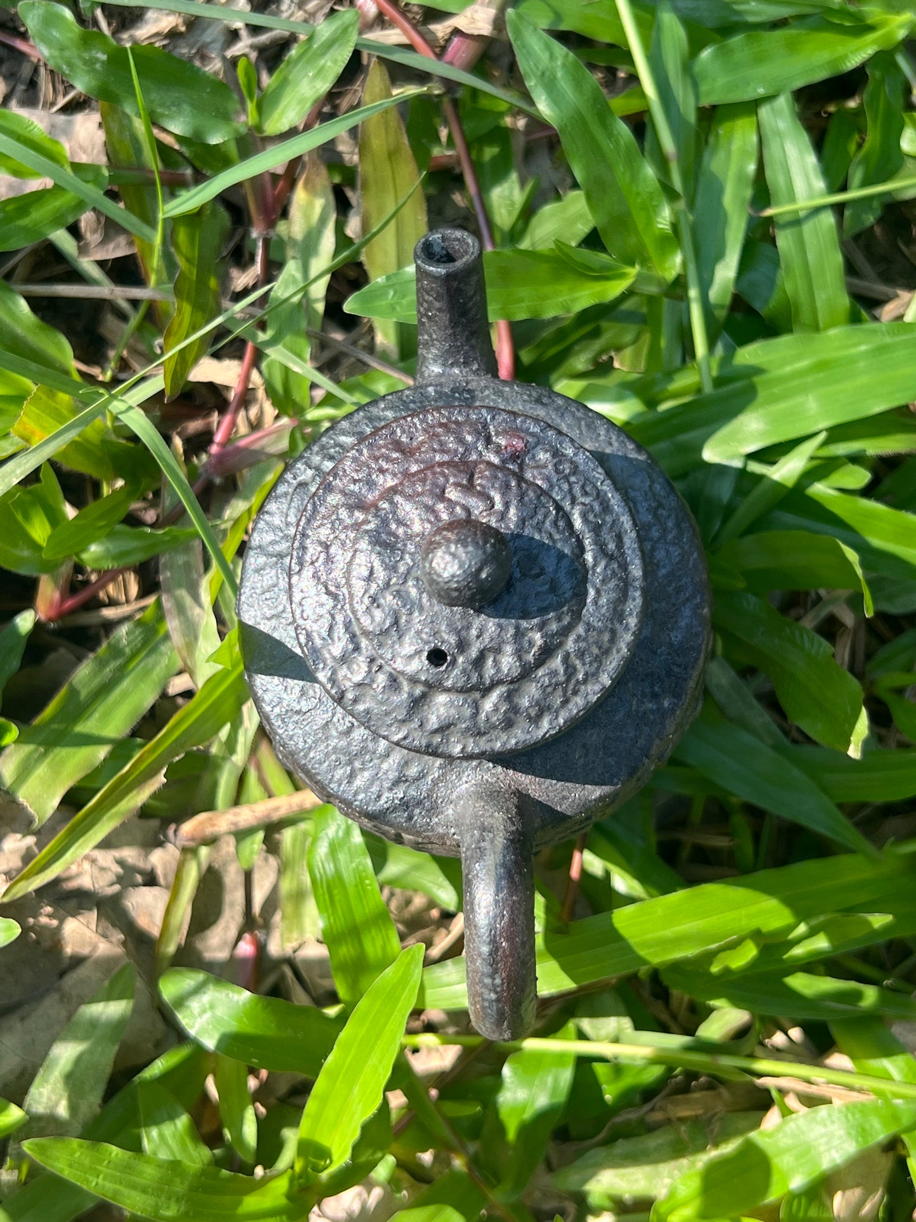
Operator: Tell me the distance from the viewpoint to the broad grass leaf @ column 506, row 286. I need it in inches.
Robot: approximately 11.4in
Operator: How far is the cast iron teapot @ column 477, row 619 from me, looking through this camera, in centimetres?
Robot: approximately 21.6cm
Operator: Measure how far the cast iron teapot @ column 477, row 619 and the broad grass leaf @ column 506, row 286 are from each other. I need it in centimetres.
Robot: approximately 9.9cm
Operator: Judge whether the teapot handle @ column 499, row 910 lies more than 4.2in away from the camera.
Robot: yes
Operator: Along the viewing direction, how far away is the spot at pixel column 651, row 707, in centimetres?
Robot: approximately 24.1cm
